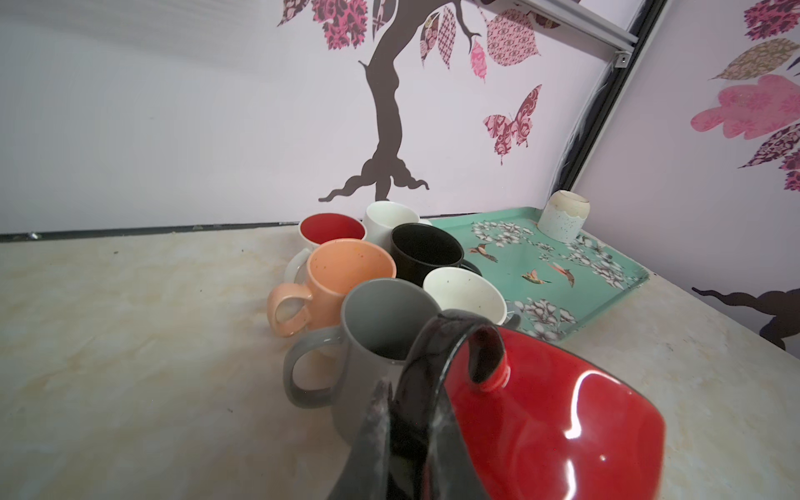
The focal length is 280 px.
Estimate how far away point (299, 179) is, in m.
0.50
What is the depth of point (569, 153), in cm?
85.1
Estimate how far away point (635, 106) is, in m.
0.72
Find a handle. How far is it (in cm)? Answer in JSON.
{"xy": [315, 398], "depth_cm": 22.3}
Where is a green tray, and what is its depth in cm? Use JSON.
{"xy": [556, 308], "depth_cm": 45.0}
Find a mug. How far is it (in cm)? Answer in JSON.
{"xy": [346, 263], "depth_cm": 31.6}
